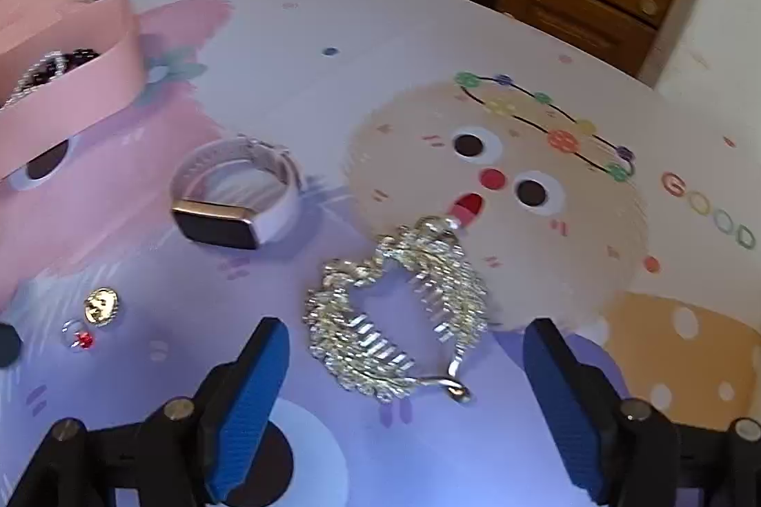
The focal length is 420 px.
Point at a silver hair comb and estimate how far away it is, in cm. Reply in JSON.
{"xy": [368, 365], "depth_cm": 15.6}
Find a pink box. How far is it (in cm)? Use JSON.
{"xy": [99, 87], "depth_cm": 22.0}
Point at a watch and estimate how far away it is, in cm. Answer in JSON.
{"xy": [237, 225], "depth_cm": 17.2}
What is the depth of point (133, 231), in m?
0.188
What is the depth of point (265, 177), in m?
0.213
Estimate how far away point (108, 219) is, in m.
0.191
